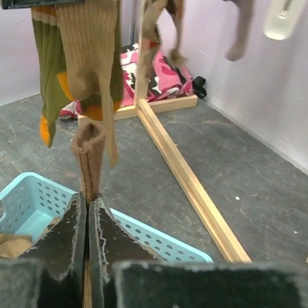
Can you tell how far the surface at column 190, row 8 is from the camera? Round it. 0.79 m.
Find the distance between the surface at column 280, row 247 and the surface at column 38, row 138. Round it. 0.47 m.
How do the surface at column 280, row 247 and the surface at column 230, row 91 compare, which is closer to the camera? The surface at column 280, row 247.
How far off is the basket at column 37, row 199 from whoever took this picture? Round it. 0.50 m.
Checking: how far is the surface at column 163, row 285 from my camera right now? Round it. 0.03 m.
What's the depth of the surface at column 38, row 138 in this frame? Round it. 0.66 m.
